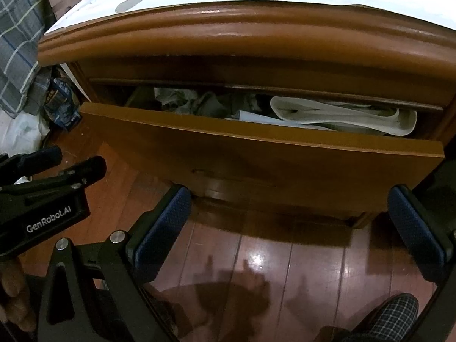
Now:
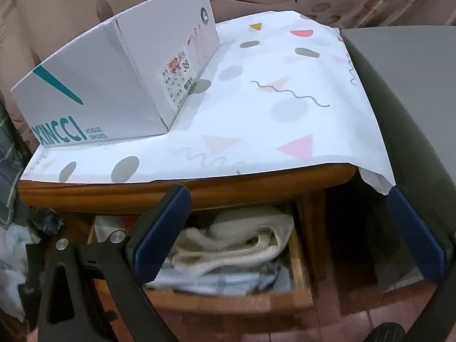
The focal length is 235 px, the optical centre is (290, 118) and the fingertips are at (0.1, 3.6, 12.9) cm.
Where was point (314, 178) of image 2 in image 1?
out of view
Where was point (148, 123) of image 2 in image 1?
out of view
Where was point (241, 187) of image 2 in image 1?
[448, 44]
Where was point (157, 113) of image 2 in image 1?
out of view
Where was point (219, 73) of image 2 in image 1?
out of view
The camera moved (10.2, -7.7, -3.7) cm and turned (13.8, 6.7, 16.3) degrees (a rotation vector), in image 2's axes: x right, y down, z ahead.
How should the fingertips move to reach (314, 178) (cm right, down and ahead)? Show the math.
Same point in image 1: out of view, so can't triangulate
Depth by eye ≈ 15.3 cm
Right of the camera = (x - centre x) · depth / focal length = (314 - 290) · 15.3 / 235 = 1.6 cm
Down from the camera = (y - centre y) · depth / focal length = (178 - 118) · 15.3 / 235 = 3.9 cm
Offset = (right, down, depth) - fingertips = (1.6, 3.9, 15.3) - (0.1, 3.6, 12.9) = (1.5, 0.3, 2.4) cm
Between the fingers? no
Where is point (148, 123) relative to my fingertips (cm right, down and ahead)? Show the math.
Same point in image 1: out of view, so can't triangulate
Depth by eye ≈ 18.2 cm
Right of the camera ≈ -12.7 cm
Down from the camera ≈ 0.4 cm
Offset = (right, down, depth) - fingertips = (-12.7, 0.4, 18.2) - (0.1, 3.6, 12.9) = (-12.8, -3.2, 5.3) cm
Between the fingers? no
